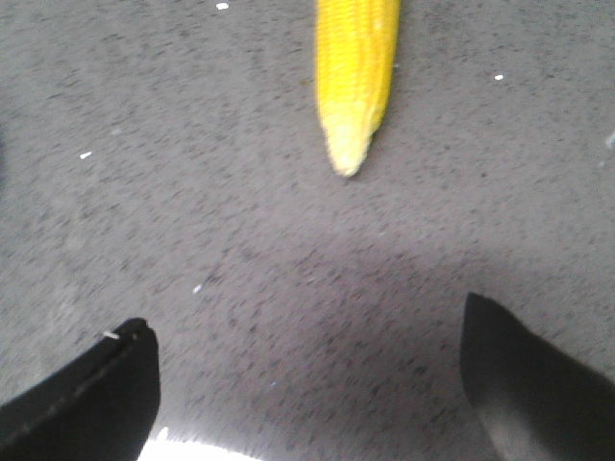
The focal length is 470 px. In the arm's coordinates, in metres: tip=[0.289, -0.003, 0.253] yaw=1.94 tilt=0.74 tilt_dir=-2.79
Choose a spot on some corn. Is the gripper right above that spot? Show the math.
Corn: at (356, 29)
Where the gripper would land: (311, 382)
Gap right in the picture ≈ 0.029 m
Gap up in the picture ≈ 0.190 m
Picture right, in the arm's axes = (cos(yaw), sin(yaw)) = (cos(1.94), sin(1.94)) = (-0.361, 0.933)
Picture up, in the arm's axes = (-sin(yaw), cos(yaw)) = (-0.933, -0.361)
Move = gap right · picture right + gap up · picture up = 0.029 · (-0.361, 0.933) + 0.190 · (-0.933, -0.361) = (-0.188, -0.042) m
Goal = tip + move = (0.289, -0.003) + (-0.188, -0.042) = (0.101, -0.045) m
Length of the move = √((-0.188)² + (-0.042)²) = 0.193 m
Lined up (within 0.02 m)? 0.193 ≥ 0.02, so no
